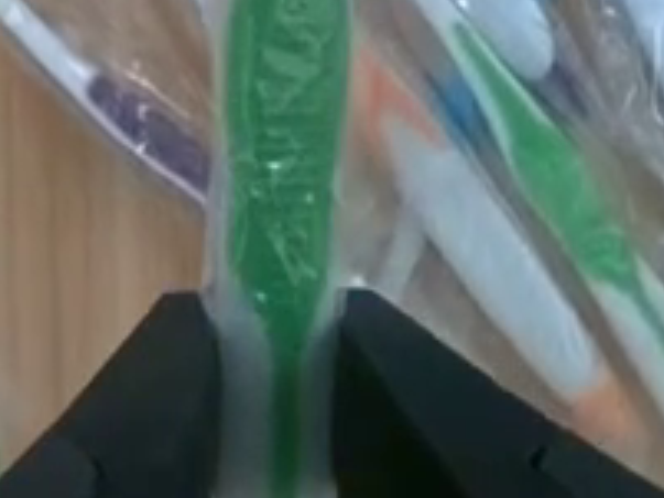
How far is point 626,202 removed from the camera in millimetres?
205

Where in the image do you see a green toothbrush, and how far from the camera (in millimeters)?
[272,113], 91 millimeters

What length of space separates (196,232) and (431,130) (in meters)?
0.048

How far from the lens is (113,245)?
0.204 m

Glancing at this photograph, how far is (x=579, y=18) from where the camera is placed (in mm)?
211

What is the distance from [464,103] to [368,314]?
110mm

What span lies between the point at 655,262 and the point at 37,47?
124 millimetres

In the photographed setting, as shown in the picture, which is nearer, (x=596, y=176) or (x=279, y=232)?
(x=279, y=232)

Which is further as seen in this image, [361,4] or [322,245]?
[361,4]

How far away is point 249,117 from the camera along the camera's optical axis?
91 millimetres

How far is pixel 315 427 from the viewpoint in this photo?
9.7 cm

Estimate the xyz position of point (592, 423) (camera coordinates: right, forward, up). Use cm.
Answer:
(4.7, 20.8, -3.1)

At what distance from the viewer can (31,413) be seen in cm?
19.7

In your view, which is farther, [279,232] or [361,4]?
[361,4]

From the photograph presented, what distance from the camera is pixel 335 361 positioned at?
0.096 metres

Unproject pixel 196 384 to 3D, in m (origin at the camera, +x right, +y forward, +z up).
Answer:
(-0.010, 0.082, -0.010)

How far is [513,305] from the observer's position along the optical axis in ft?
0.663
